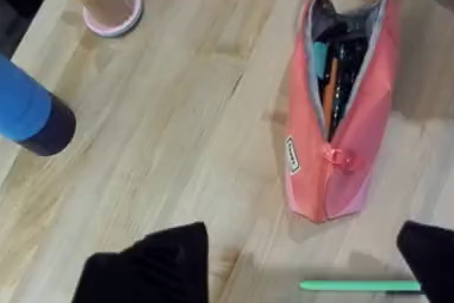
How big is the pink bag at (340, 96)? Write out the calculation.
Real size ~ 22.1 cm
Opposite edges: (333, 217), (346, 14)
Apparent size = sqrt((346 - 333)**2 + (217 - 14)**2) = 203 px
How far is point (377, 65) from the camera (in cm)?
40.1
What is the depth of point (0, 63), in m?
0.43
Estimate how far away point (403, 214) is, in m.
0.45
